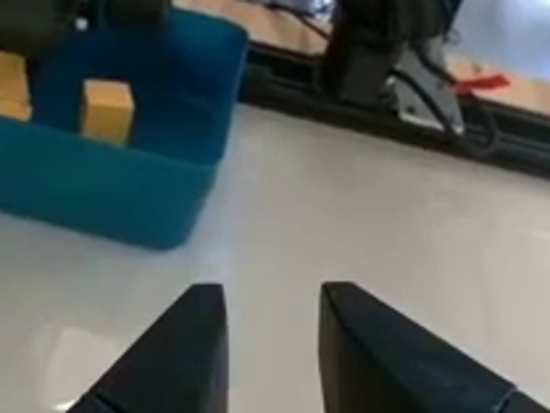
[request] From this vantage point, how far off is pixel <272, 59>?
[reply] approximately 674 millimeters
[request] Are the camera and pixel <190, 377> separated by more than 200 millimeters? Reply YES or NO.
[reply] NO
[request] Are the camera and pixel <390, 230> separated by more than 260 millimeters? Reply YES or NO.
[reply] YES
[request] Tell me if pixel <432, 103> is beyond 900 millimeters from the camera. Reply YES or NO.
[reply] NO
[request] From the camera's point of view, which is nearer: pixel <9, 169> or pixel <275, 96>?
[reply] pixel <9, 169>
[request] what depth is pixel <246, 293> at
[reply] approximately 479 millimeters
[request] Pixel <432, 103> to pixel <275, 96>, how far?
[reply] approximately 116 millimeters
